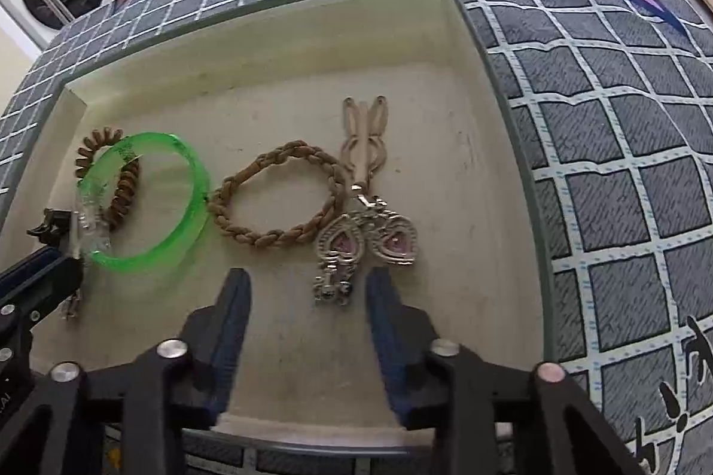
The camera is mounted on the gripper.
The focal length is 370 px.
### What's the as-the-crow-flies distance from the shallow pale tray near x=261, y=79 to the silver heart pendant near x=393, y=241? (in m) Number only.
0.124

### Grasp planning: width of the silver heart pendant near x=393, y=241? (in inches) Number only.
0.7

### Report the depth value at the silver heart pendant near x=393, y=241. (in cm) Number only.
13.1

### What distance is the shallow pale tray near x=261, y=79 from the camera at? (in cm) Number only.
20.5

